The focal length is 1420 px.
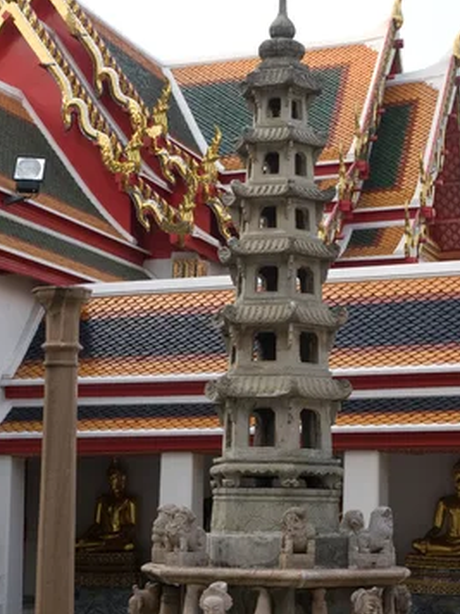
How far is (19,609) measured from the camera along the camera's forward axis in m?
14.1

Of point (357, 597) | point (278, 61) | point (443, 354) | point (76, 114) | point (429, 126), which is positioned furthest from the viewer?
point (429, 126)

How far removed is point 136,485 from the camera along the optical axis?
16764mm

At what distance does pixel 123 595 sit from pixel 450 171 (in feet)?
34.2

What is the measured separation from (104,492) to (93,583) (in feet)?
4.16

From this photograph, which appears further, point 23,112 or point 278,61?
point 23,112

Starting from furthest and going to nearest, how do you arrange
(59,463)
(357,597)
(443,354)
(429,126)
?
(429,126)
(443,354)
(357,597)
(59,463)

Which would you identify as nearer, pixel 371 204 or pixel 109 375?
pixel 109 375

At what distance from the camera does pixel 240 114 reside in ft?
67.4

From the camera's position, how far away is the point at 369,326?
13.9 m

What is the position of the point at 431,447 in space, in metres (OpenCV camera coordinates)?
(1.86, 1.29, 13.00)

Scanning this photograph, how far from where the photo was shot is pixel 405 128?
2111 cm

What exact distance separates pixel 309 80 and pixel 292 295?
1.59m

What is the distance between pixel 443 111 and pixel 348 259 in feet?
11.0

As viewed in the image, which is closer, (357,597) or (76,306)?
(76,306)

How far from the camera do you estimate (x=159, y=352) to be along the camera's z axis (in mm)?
14398

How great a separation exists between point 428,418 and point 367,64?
9.50 metres

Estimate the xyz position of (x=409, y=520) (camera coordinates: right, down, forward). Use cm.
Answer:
(203, 241, 1595)

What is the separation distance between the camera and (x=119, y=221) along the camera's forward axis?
1746 cm

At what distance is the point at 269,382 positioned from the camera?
9.22 meters

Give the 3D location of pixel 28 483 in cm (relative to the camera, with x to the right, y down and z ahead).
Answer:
(-241, 211, 1691)

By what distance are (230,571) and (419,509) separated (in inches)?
306

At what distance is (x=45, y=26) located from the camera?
1826cm
